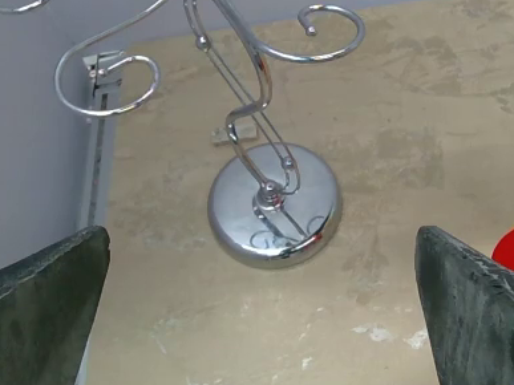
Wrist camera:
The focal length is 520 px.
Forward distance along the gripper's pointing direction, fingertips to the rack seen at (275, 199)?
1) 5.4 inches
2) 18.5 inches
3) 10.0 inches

3)

